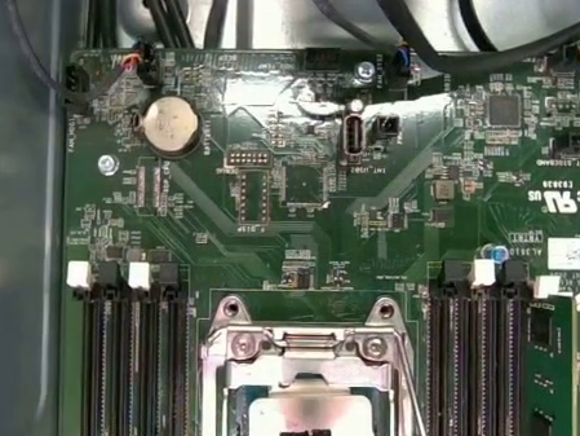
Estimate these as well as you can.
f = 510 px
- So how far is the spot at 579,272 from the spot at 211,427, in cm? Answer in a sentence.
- The segment joining the spot at 579,272 and the spot at 211,427 has a length of 14.5 cm.
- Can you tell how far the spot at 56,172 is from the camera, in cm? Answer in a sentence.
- The range from the camera to the spot at 56,172 is 18.5 cm.
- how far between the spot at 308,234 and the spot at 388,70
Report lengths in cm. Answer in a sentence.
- The 3D distance between the spot at 308,234 and the spot at 388,70 comes to 6.8 cm.
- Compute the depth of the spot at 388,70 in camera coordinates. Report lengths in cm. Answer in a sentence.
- The camera depth at the spot at 388,70 is 19.3 cm.
